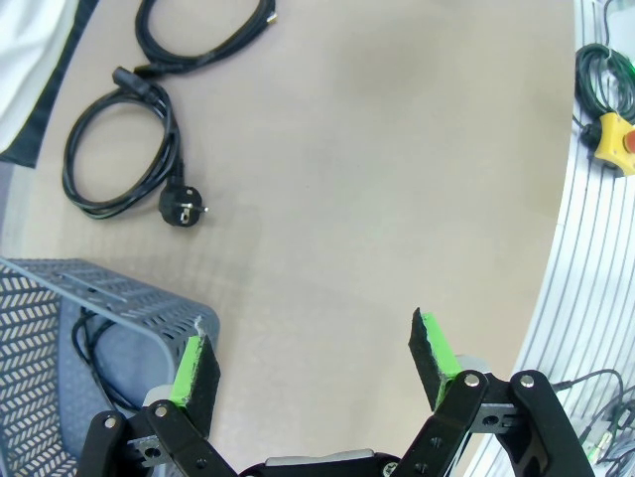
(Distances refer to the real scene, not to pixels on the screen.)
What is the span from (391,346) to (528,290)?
151 mm

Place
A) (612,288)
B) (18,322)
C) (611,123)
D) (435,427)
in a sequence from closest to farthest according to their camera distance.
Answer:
(435,427) → (18,322) → (611,123) → (612,288)

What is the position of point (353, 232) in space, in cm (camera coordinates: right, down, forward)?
(3.2, -1.1, 32.7)

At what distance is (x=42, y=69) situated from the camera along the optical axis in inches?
12.36

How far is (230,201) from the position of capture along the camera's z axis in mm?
332

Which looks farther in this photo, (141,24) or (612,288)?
(612,288)

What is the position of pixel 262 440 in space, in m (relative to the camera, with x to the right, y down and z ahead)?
(-0.059, 0.208, 0.339)

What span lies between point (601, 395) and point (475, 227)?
1.534ft

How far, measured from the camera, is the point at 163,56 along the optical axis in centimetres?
32.0

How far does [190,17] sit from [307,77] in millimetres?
159

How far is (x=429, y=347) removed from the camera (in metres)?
0.119

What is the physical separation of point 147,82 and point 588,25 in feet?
2.256

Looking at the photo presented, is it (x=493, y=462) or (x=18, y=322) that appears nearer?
(x=18, y=322)

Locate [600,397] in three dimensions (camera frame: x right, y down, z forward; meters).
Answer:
(0.498, 0.269, 0.451)

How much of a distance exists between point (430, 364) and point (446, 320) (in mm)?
228

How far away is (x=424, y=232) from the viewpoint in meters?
0.323

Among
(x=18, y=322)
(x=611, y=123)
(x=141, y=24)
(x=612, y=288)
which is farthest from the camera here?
(x=612, y=288)

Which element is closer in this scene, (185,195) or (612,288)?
(185,195)

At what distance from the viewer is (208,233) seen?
0.335 meters

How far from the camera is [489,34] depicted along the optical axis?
31.1 cm

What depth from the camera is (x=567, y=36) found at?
0.998 ft

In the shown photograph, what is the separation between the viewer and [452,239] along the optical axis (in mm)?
322

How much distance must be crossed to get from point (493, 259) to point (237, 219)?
248 millimetres
